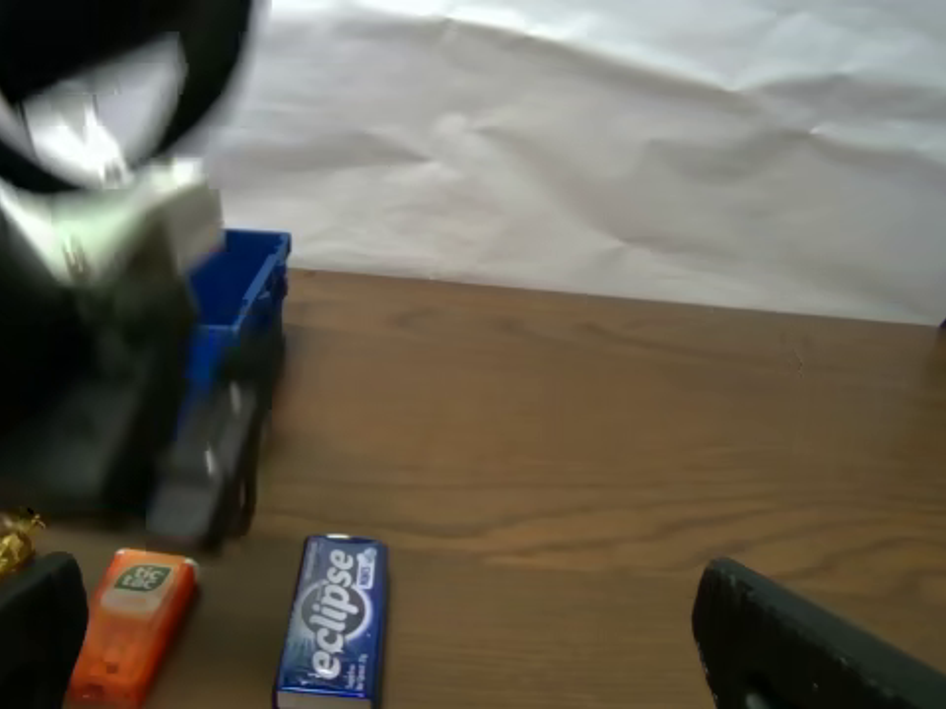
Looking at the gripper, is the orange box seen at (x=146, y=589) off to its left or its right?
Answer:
Left.
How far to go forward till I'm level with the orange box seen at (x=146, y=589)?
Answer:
120 millimetres.
